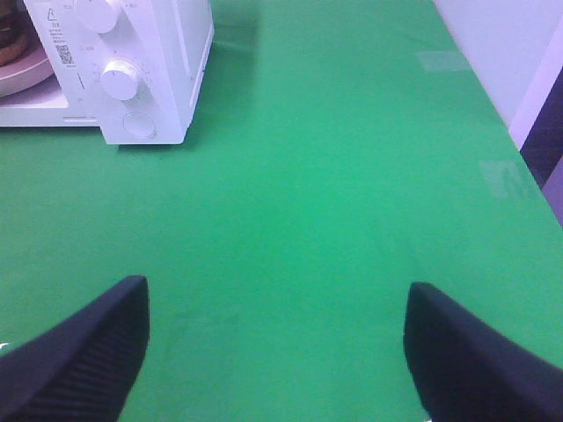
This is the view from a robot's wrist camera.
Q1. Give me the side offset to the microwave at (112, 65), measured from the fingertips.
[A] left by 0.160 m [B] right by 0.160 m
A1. [A]

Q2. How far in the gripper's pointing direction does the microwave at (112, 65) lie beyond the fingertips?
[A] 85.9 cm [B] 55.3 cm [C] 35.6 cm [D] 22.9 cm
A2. [C]

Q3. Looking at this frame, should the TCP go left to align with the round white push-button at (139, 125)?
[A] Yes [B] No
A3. [A]

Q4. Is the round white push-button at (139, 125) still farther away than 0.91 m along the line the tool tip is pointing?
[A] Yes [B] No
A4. [B]

